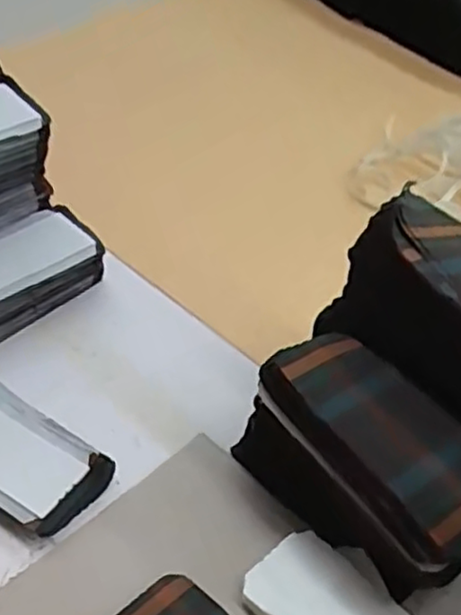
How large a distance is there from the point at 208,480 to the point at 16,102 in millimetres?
346

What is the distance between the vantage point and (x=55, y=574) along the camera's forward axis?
42.7cm

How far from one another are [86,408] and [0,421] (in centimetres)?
6.8

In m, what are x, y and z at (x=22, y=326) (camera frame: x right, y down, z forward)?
(-0.175, 0.017, 0.583)

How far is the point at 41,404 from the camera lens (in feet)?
1.74

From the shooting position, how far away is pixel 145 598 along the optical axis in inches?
16.52

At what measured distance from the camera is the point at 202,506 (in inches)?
18.76

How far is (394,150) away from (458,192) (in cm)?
9.2

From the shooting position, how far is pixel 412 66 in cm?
107.9

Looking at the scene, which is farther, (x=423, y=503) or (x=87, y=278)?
(x=87, y=278)

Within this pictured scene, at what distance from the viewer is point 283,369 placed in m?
0.46

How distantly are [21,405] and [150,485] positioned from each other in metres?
0.12

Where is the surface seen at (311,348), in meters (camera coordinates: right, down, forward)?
(0.054, 0.030, 0.485)

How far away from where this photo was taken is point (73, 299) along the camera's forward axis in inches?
24.40

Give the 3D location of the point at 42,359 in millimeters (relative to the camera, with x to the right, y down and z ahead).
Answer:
(-154, 43, 562)

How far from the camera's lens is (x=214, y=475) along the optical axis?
19.75 inches

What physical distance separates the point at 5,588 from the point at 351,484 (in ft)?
0.76

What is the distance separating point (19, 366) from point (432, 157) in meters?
0.51

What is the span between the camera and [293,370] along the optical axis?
46.5 cm
